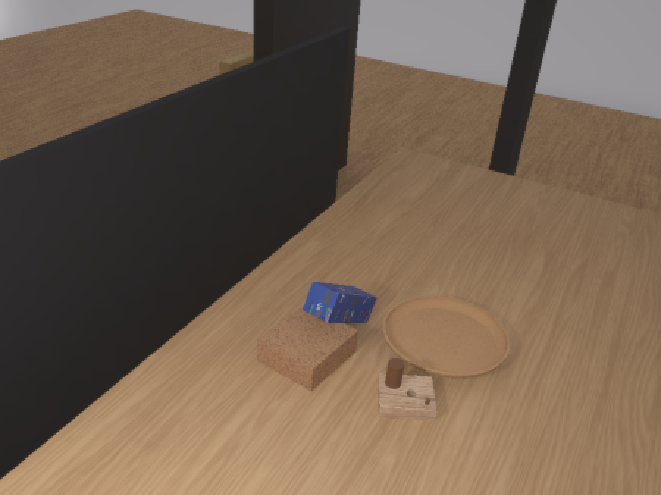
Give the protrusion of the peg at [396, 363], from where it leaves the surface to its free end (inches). 1.4 inches
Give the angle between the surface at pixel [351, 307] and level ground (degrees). 90 degrees
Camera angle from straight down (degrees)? 59 degrees
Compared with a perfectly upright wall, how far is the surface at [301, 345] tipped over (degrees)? 90 degrees
